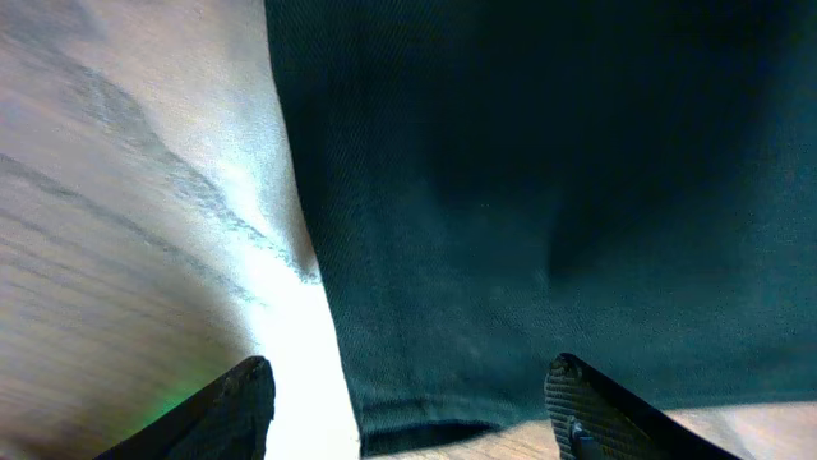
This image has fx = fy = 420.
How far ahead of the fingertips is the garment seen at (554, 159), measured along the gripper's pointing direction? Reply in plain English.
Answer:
The garment: 3 centimetres.
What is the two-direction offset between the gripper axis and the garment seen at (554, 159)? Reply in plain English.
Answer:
Go 4 centimetres to the right and 4 centimetres up.
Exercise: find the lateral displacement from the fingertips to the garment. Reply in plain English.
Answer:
4 centimetres to the right, approximately.
